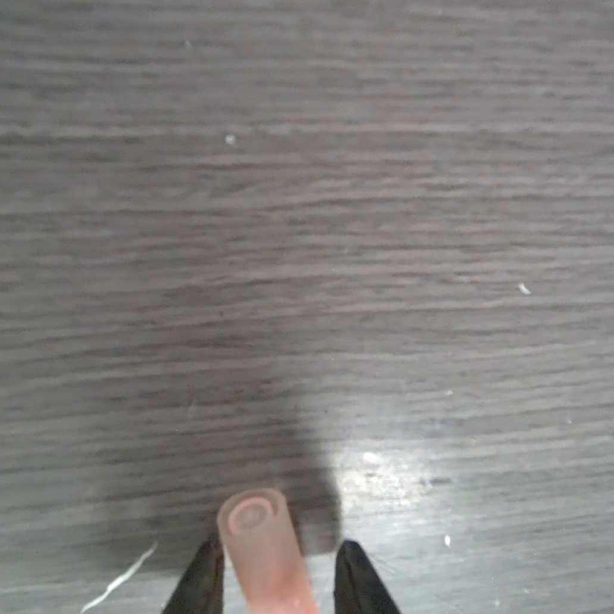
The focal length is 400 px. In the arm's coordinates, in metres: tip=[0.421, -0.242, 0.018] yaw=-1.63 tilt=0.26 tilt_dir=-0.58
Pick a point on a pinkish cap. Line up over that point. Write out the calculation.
Pinkish cap: pixel (268, 579)
Going straight down, the gripper lands at: (273, 570)
Error right in the image ≈ -0.002 m
Error up in the image ≈ 0.006 m (measured parallel to the ground, though from here the point appears below the landing spot)
Image right, in the arm's axes = (cos(yaw), sin(yaw)) = (cos(-1.63), sin(-1.63)) = (-0.059, -0.998)
Image up, in the arm's axes = (-sin(yaw), cos(yaw)) = (0.998, -0.059)
Move = error right · image right + error up · image up = -0.002 · (-0.059, -0.998) + 0.006 · (0.998, -0.059) = (0.006, 0.002) m
Target = tip + move = (0.421, -0.242) + (0.006, 0.002) = (0.427, -0.240) m
Distance to move = √(0.006² + 0.002²) = 0.006 m
Lined up already (within 0.02 m)? 0.006 < 0.02, so yes
